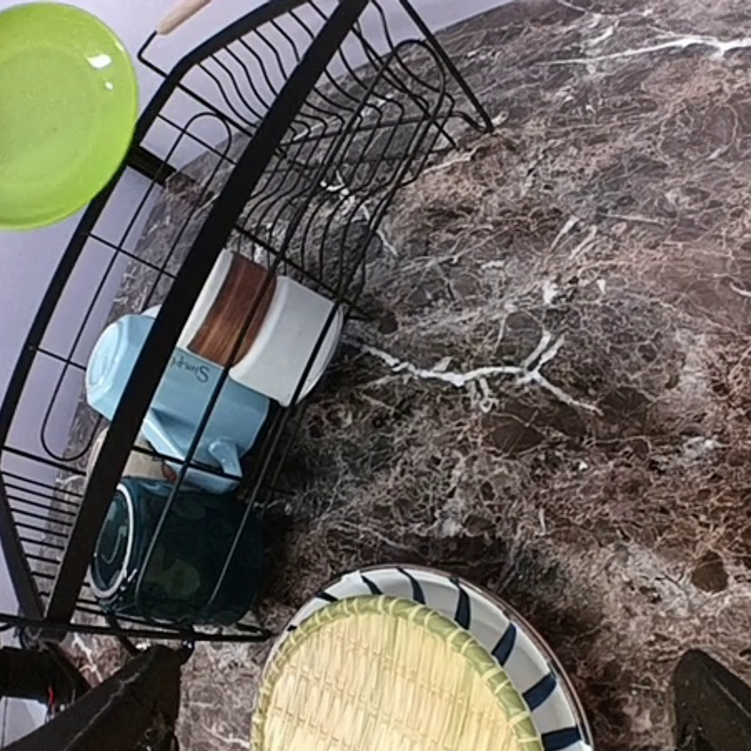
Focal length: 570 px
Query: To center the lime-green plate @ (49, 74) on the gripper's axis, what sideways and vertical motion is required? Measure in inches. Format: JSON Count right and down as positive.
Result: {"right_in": -10, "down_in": -6}
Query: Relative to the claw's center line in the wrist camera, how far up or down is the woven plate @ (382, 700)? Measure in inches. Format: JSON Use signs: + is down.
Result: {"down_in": 6}
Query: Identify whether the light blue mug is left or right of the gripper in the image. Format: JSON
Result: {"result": "left"}
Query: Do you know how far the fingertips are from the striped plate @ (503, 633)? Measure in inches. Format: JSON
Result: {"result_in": 6}
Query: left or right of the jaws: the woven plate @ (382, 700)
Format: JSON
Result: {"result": "left"}
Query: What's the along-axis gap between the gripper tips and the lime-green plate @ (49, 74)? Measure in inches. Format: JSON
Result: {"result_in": 11}
